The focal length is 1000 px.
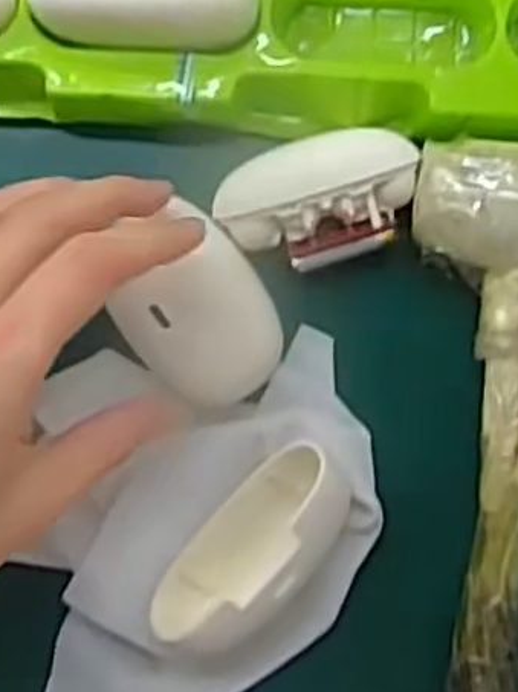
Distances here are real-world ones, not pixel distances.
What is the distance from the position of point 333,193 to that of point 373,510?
9.9 centimetres

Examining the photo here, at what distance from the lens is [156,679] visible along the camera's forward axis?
12.97 inches

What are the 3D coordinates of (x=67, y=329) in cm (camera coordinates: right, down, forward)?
(-4.7, -0.5, 25.2)

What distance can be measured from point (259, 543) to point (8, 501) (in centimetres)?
8.0

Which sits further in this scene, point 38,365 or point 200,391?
point 200,391

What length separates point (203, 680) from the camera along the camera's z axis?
32.9 centimetres

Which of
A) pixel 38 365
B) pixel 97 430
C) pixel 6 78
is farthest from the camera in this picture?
pixel 6 78

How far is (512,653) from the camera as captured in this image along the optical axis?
31.6cm

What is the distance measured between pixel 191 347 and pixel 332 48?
111 mm

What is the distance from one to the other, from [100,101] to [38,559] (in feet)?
0.455

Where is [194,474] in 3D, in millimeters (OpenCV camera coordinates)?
(-19, 38, 318)

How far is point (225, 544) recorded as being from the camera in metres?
0.310

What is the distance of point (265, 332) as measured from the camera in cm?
30.8

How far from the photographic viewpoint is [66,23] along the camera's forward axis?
0.992 ft

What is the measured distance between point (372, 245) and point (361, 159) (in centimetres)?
2.8

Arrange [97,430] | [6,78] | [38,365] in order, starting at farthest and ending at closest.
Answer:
[6,78]
[97,430]
[38,365]

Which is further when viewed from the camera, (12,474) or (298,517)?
(298,517)

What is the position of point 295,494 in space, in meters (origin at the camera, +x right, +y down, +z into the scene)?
(0.011, 0.043, 0.304)

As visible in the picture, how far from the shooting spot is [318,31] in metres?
0.325

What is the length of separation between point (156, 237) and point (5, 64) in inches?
3.43

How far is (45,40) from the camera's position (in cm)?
30.5

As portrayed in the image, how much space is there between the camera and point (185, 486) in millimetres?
318

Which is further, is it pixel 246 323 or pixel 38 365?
pixel 246 323
